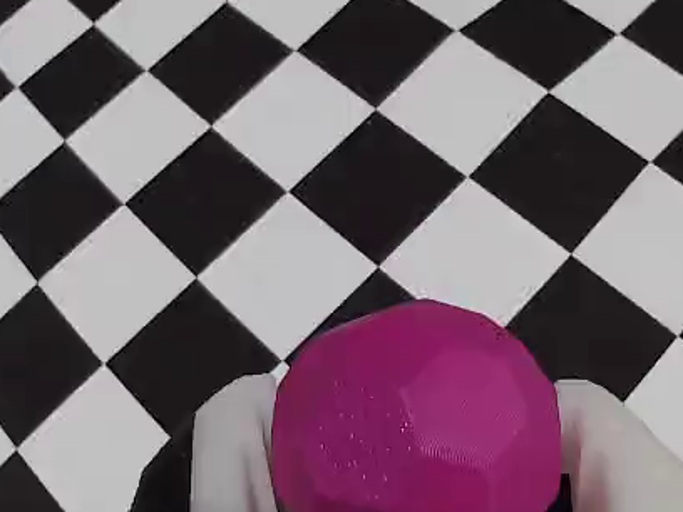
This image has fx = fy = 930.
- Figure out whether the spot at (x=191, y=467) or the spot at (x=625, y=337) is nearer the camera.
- the spot at (x=191, y=467)
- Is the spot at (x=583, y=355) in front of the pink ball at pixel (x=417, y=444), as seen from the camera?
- no
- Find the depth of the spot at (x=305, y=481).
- about 10.2 centimetres
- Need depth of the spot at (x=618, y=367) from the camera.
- about 12.4 centimetres
